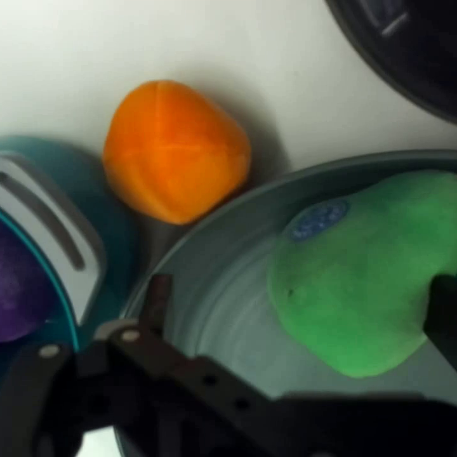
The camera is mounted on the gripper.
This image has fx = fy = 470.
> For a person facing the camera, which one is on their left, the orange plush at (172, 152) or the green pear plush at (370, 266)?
The green pear plush.
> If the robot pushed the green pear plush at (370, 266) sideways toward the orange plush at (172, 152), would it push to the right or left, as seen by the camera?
Left.
